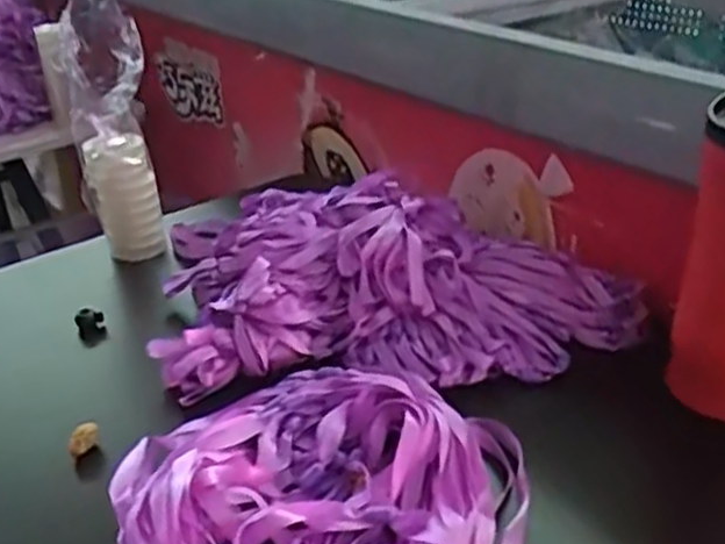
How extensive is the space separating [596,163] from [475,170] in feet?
0.427

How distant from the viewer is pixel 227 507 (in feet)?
1.430

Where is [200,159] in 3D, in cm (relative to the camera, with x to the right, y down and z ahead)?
(-21.7, -15.0, 113.9)

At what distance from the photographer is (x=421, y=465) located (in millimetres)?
449

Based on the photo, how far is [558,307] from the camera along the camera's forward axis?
61.4 cm

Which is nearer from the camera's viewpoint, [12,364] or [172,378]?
[172,378]

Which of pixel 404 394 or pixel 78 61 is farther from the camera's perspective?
pixel 78 61

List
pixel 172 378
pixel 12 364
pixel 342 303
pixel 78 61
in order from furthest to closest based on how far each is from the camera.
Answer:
pixel 12 364, pixel 78 61, pixel 342 303, pixel 172 378

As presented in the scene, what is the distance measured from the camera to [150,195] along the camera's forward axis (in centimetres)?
75.1

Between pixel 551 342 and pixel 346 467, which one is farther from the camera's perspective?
pixel 551 342

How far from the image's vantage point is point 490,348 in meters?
0.556

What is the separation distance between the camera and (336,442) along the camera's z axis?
18.77 inches

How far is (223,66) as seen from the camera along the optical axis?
108.2 centimetres

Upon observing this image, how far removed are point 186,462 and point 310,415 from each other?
97 mm

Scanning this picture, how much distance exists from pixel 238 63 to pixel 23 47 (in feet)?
1.779

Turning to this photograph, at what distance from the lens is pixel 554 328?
604 mm

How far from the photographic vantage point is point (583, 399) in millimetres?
582

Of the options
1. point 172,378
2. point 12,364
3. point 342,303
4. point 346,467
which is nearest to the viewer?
point 346,467

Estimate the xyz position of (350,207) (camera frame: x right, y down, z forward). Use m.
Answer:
(-0.009, -0.050, 0.655)

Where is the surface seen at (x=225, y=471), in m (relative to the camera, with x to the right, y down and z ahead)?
(-0.071, 0.104, 0.442)

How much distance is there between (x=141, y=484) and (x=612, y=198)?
41.0cm

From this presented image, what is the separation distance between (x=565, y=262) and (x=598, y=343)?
8.0cm

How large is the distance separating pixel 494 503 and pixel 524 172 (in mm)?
356
